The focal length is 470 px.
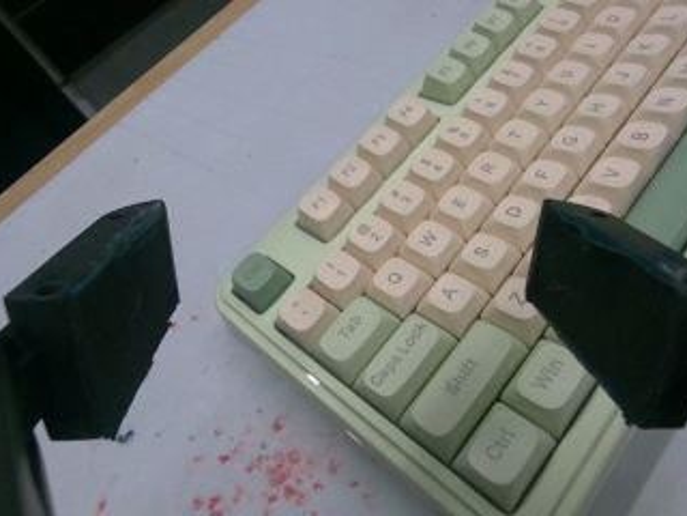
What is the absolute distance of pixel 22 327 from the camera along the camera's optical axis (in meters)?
0.065

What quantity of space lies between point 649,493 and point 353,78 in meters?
0.262

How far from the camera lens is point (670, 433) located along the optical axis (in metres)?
0.135

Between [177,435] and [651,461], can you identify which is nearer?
[651,461]

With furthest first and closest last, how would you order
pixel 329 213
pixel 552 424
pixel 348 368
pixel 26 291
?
pixel 329 213 → pixel 348 368 → pixel 552 424 → pixel 26 291

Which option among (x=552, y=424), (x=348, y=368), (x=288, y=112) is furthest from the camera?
(x=288, y=112)

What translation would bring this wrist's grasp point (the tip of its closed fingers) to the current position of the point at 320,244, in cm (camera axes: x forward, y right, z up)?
(7.7, -1.0, 0.1)

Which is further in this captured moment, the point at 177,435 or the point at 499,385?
the point at 177,435

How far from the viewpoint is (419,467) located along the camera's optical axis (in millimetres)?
131

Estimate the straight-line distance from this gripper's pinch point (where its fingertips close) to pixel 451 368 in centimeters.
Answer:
5.6

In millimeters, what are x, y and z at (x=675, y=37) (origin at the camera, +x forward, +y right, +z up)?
(186, 130, 86)

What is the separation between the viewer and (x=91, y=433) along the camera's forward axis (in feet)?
0.232

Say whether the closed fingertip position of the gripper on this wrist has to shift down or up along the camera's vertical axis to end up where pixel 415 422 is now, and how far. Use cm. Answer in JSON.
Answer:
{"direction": "down", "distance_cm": 5.0}

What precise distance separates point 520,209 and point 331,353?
0.264 ft

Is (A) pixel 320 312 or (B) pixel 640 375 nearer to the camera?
(B) pixel 640 375

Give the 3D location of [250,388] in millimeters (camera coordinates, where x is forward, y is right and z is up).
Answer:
(191, -39, -53)

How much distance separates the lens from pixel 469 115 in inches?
7.56

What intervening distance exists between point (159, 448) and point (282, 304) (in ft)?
0.267

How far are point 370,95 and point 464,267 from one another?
0.543ft

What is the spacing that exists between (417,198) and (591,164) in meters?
0.062

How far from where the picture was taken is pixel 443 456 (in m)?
0.129

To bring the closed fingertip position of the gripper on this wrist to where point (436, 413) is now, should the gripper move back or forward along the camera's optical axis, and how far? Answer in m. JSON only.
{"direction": "forward", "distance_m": 0.022}

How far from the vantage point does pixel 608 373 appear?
81 mm

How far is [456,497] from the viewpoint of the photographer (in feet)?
0.407

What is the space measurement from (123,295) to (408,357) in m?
0.089

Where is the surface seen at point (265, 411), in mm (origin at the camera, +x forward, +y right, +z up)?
(182, -31, -60)

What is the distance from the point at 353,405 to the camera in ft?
0.476
